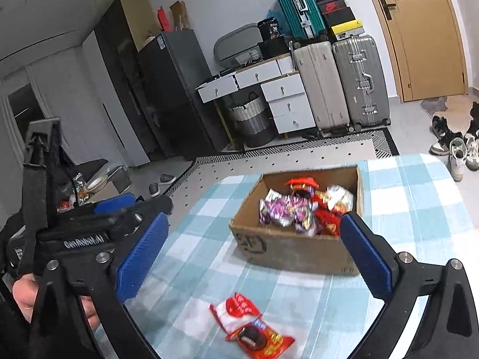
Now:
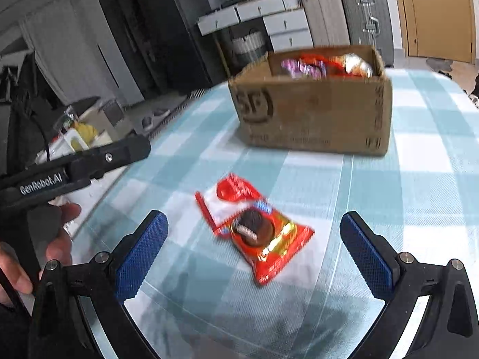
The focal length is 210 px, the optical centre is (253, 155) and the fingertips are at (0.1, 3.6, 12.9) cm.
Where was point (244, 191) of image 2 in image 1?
[246, 310]
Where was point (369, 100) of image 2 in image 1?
[341, 248]
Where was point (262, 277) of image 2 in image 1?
out of view
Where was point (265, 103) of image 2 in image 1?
[259, 243]
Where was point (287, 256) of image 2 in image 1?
[275, 356]
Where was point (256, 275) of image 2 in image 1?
out of view
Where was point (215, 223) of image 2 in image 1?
[226, 330]
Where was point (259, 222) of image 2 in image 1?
[256, 336]
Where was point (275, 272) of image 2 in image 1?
out of view
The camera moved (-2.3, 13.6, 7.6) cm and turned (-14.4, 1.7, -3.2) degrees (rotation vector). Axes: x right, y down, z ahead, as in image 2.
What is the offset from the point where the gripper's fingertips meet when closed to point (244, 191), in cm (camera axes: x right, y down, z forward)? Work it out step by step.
Same point in image 1: (246, 310)
Lens distortion: too large to triangulate
Estimated depth ≈ 25.4 cm
Right of the camera = (x − centre x) × depth ÷ focal length = (244 − 253) × 25.4 ÷ 210 = -1.1 cm
Down from the camera = (y − centre y) × depth ÷ focal length = (191 − 155) × 25.4 ÷ 210 = 4.4 cm
Offset = (right, down, depth) − fingertips = (-1.1, 4.4, 25.4) − (0.1, 3.6, 12.9) = (-1.2, 0.8, 12.5) cm
Is that point where the fingertips would close? no
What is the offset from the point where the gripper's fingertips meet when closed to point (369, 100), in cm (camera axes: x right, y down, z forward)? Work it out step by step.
Same point in image 1: (341, 248)
Lens distortion: too large to triangulate
Estimated depth ≈ 21.4 cm
Right of the camera ≈ 13.6 cm
Down from the camera ≈ -6.4 cm
Offset = (right, down, depth) − fingertips = (13.6, -6.4, 21.4) − (0.1, 3.6, 12.9) = (13.5, -10.0, 8.5) cm
Is that point where the fingertips would close? no
